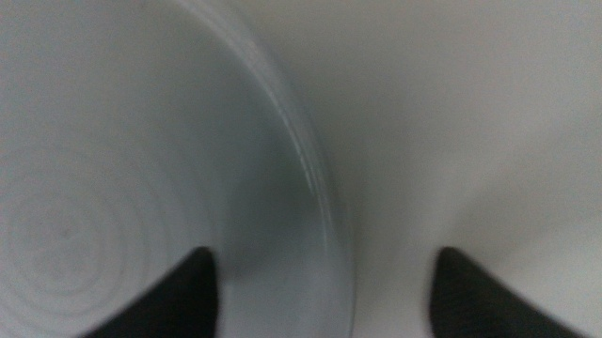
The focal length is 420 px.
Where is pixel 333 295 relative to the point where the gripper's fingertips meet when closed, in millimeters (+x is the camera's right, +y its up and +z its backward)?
(3, -8, -14)

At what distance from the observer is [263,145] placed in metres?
0.130

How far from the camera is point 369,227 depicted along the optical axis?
0.427ft

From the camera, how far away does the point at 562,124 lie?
118 mm

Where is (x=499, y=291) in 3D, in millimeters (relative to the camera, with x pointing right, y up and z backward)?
(42, -26, -91)

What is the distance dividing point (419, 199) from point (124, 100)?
94 mm

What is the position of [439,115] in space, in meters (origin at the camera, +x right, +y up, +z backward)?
(0.040, 0.015, -0.123)

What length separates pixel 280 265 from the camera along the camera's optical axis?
135mm

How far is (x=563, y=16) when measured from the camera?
0.114 meters

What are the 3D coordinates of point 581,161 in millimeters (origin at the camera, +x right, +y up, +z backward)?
(78, 2, -118)

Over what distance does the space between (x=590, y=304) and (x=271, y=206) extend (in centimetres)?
9.7

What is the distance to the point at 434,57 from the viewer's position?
0.396 feet

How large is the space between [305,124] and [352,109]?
1.4 cm

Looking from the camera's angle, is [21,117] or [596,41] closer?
[596,41]

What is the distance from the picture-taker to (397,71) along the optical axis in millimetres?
123

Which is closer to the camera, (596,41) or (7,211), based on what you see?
(596,41)

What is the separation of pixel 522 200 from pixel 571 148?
1.9 cm

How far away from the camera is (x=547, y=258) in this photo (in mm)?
123

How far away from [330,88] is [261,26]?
0.088 feet

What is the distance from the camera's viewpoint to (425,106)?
0.123m

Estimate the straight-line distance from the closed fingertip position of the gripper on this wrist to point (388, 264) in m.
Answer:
0.024

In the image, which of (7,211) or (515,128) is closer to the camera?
(515,128)

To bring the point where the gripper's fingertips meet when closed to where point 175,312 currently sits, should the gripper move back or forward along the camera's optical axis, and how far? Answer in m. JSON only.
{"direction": "back", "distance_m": 0.033}

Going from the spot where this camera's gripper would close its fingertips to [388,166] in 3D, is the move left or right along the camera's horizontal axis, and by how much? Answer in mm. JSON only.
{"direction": "right", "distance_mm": 20}
